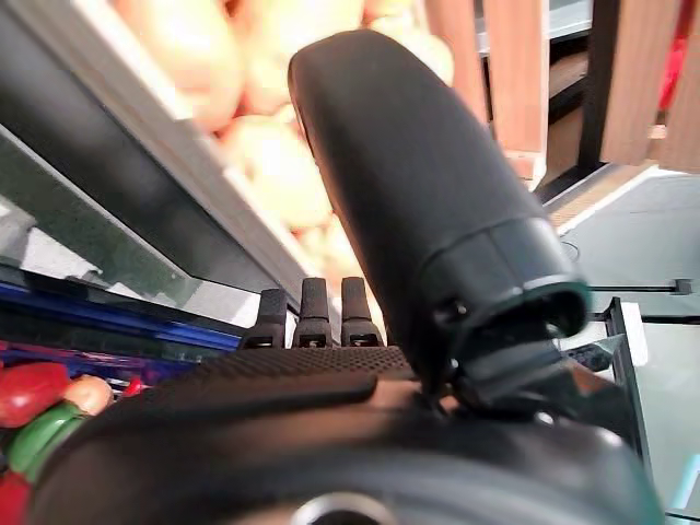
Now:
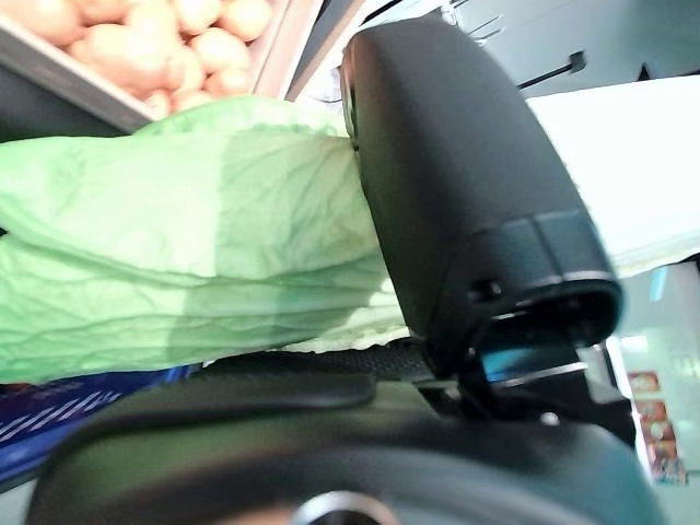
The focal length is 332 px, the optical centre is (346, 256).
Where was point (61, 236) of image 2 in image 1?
out of view
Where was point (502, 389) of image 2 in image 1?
on the gripper
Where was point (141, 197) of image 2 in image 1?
out of view
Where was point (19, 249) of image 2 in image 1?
out of view
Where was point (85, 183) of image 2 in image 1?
out of view
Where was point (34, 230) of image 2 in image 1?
out of view
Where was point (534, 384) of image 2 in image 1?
on the gripper
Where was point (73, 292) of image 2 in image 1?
out of view
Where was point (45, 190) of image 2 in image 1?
out of view
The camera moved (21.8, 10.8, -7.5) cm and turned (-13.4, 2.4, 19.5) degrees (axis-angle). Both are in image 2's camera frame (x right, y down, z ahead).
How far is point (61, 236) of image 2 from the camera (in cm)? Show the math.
Same point in image 1: out of view, so can't triangulate
Depth: about 9.4 cm
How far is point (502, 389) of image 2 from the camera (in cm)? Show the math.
Same point in image 1: it moves with the camera, so can't triangulate
Depth: about 5.5 cm
